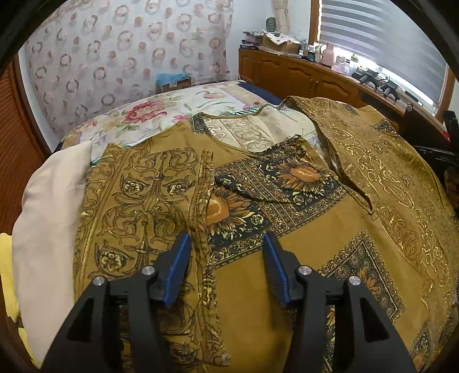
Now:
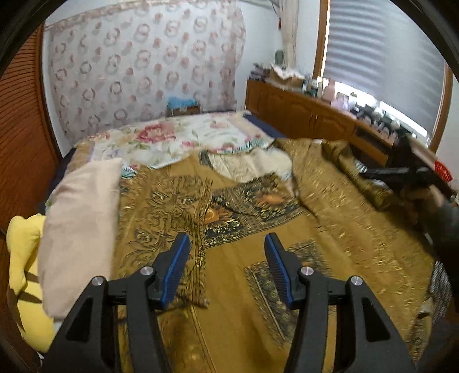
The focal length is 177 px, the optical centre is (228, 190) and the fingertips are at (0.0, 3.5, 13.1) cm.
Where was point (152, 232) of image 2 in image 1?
[125, 249]
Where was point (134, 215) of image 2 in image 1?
[95, 226]
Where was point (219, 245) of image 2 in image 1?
[235, 260]
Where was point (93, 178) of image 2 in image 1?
[52, 174]
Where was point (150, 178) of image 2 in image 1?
[120, 161]
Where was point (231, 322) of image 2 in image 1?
out of view
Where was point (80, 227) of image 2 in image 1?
[37, 249]
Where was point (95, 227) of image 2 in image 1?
[51, 251]
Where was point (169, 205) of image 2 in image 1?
[150, 198]
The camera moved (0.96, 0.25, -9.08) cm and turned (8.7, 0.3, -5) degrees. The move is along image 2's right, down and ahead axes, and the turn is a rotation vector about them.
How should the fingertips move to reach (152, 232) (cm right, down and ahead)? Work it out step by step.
Same point in image 1: (125, 249)
Lens distortion: too large to triangulate
Estimated depth ≈ 19.3 cm
Right of the camera ≈ -9.0 cm
Down from the camera ≈ 5.1 cm
From the fingertips = (right, down, depth) − fingertips = (-9.0, 5.1, 19.3) − (0.0, 3.5, 13.1) = (-9.0, 1.6, 6.2) cm
Would closing now pinch that exact spot? no
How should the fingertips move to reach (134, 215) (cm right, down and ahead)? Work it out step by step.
Same point in image 1: (95, 226)
Lens distortion: too large to triangulate
Estimated depth ≈ 20.1 cm
Right of the camera ≈ -11.9 cm
Down from the camera ≈ 3.2 cm
From the fingertips = (right, down, depth) − fingertips = (-11.9, 3.2, 20.1) − (0.0, 3.5, 13.1) = (-11.9, -0.3, 7.0) cm
Would closing now pinch that exact spot? no
